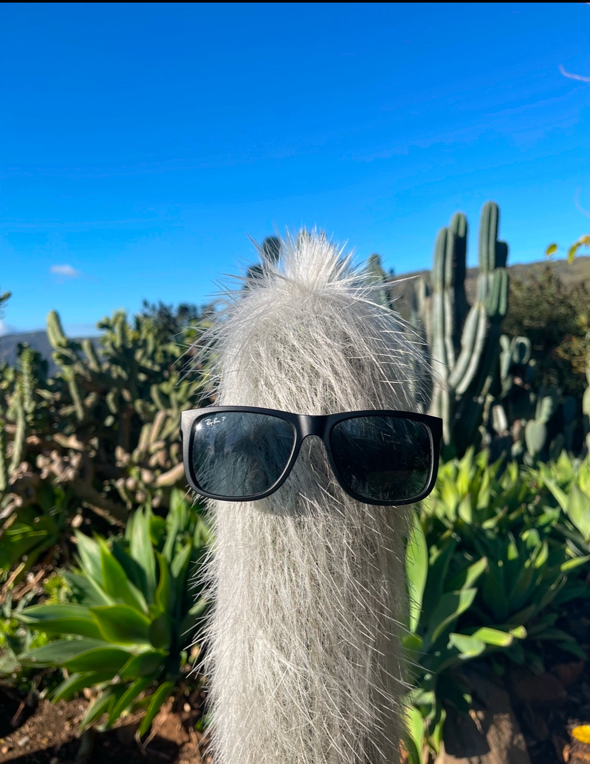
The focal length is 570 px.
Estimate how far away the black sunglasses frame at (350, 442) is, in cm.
27.2
